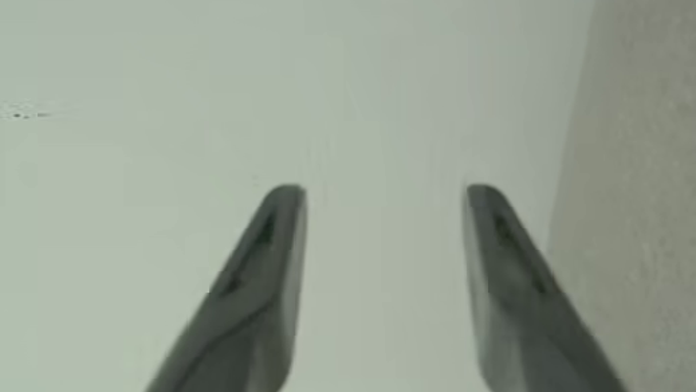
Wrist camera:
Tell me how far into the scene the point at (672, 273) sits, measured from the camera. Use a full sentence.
The camera depth at the point at (672, 273) is 0.268 meters.
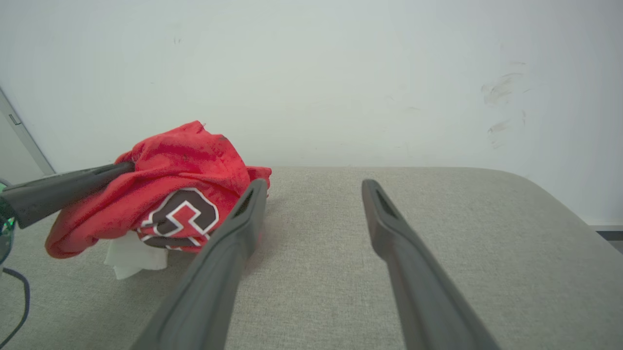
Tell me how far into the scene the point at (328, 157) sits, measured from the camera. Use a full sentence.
The camera depth at the point at (328, 157) is 0.633 meters.
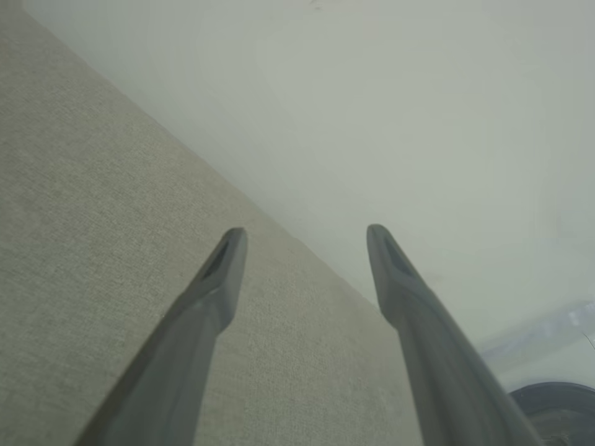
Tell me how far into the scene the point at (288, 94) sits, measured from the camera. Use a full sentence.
The camera depth at the point at (288, 94) is 0.534 meters.
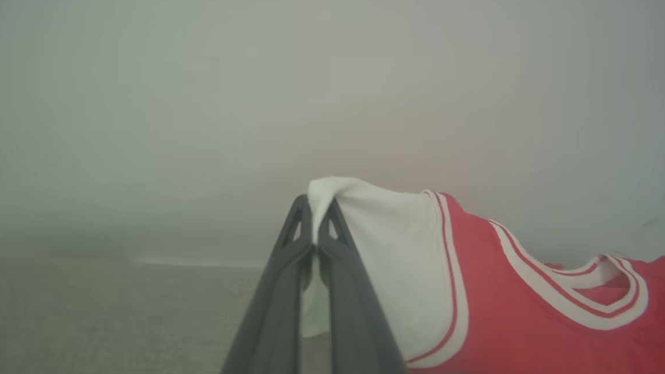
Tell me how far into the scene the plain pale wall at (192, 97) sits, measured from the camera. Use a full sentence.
The camera depth at the plain pale wall at (192, 97) is 0.309 meters.
